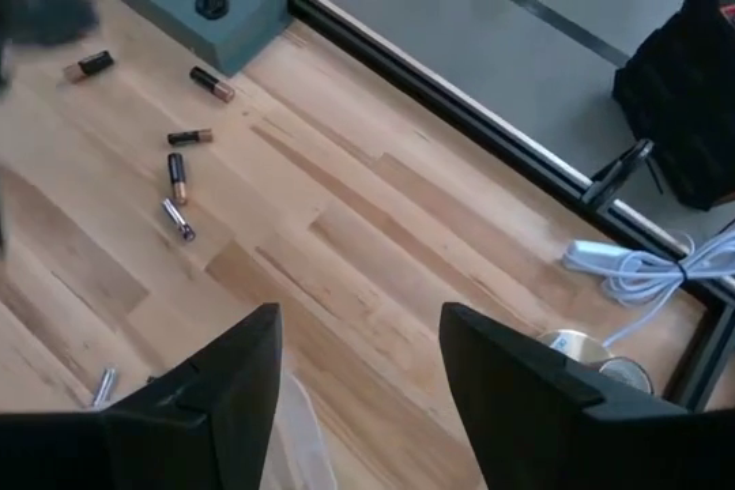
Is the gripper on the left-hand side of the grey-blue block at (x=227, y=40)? no
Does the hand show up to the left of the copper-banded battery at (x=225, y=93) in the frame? no
